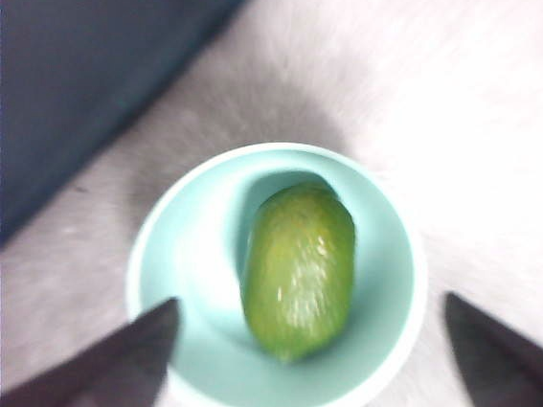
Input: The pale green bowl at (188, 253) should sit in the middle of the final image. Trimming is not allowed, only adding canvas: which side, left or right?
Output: Left
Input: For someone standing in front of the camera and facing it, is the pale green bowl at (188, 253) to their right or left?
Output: Right
